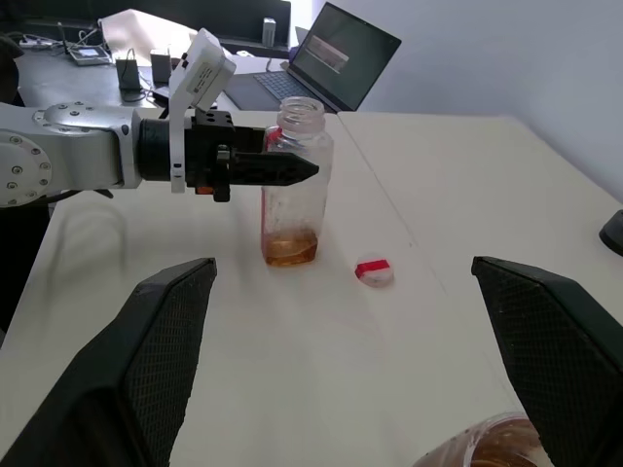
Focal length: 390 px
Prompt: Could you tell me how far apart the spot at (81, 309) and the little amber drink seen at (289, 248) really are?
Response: roughly 19.1cm

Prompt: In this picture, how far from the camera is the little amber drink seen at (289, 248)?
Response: 38.2cm from the camera.

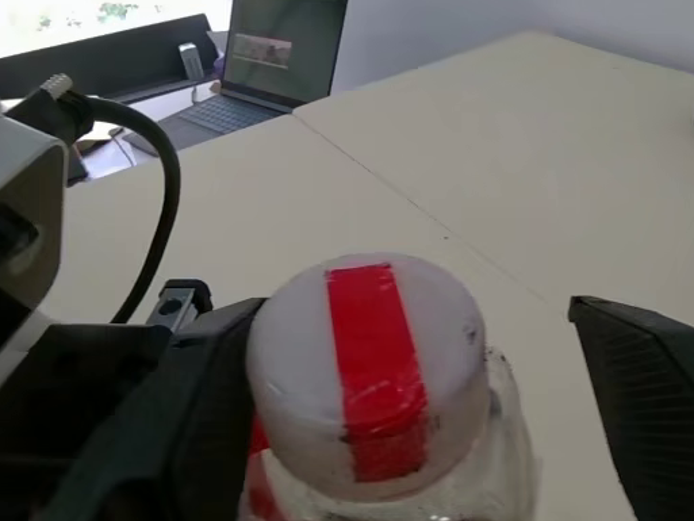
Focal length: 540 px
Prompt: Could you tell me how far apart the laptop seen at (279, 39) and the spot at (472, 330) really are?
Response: roughly 103.0cm

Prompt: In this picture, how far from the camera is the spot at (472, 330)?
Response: 8.2cm from the camera.

